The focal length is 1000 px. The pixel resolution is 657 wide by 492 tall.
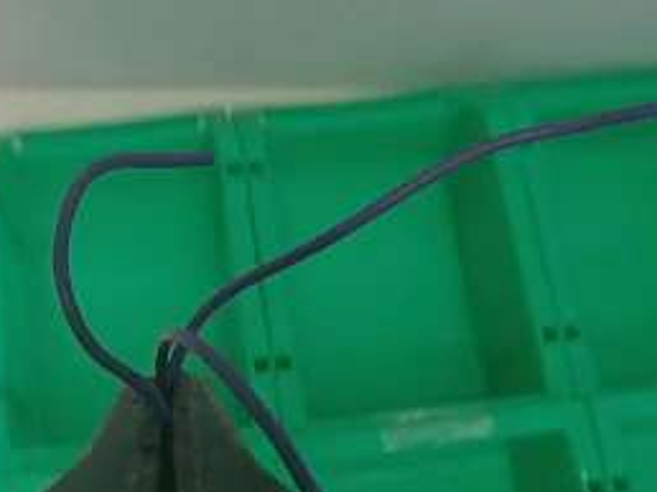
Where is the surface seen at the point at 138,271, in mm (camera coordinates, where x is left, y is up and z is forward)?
(96, -13, 492)

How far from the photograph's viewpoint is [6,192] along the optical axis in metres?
0.443

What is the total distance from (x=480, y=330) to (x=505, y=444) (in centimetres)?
7.7

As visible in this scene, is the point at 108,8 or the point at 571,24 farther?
the point at 571,24

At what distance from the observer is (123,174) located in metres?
0.508

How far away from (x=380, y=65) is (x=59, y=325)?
212 mm

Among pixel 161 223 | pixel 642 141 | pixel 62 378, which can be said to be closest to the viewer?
pixel 62 378

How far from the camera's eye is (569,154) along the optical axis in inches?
21.41

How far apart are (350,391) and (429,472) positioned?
2.05 inches

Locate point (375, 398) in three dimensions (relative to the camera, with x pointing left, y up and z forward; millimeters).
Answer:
(-21, -73, 482)

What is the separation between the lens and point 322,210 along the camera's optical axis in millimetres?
516

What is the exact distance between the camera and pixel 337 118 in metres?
0.499

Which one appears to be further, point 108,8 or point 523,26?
point 523,26

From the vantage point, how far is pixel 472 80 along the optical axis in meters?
0.546

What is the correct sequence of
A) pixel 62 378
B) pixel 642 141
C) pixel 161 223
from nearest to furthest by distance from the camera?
1. pixel 62 378
2. pixel 161 223
3. pixel 642 141

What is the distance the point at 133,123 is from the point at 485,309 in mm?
191

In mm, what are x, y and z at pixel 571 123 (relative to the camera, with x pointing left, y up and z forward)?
(-114, 58, 501)

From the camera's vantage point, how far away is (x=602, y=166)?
54.4 centimetres

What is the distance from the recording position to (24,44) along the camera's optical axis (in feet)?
1.608

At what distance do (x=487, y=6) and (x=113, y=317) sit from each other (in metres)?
0.232

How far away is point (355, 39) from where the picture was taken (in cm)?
50.4

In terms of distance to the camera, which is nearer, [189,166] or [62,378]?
[62,378]

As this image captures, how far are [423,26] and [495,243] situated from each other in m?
0.114
